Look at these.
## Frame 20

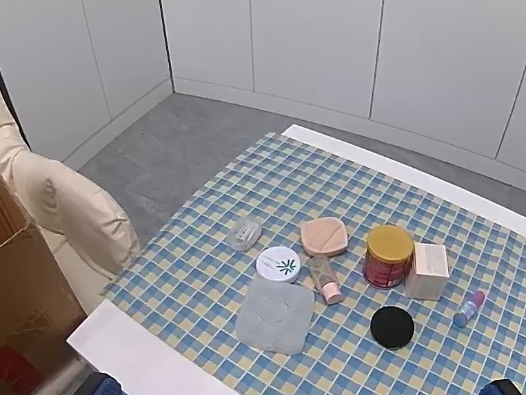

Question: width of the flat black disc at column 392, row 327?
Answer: The estimated width of the flat black disc at column 392, row 327 is 5.5 centimeters.

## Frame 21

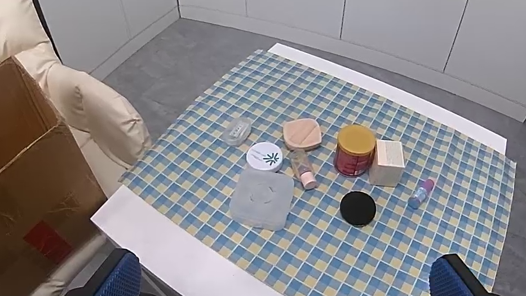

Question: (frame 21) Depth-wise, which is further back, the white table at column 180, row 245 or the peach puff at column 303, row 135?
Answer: Of the pair the white table at column 180, row 245 and the peach puff at column 303, row 135, the one farther out is the peach puff.

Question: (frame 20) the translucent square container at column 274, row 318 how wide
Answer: The estimated width of the translucent square container at column 274, row 318 is 8.2 centimeters.

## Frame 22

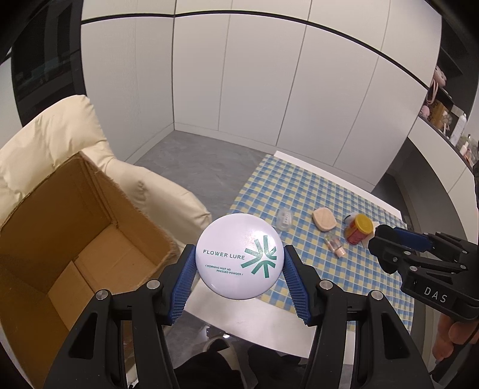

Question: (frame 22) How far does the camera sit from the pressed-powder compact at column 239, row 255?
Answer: The image puts the pressed-powder compact at column 239, row 255 at a depth of 10.9 centimeters.

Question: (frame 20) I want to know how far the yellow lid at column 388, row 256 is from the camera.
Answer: The z-distance from the camera to the yellow lid at column 388, row 256 is 49.0 centimeters.

